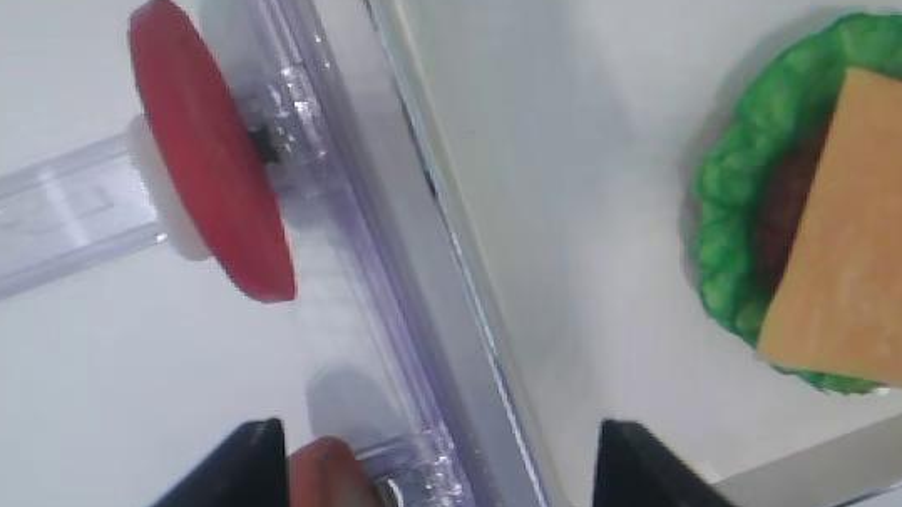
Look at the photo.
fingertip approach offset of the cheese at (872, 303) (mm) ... 112
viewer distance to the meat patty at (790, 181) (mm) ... 244
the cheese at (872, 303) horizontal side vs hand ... right
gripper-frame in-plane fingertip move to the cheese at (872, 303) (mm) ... right by 124, down by 27
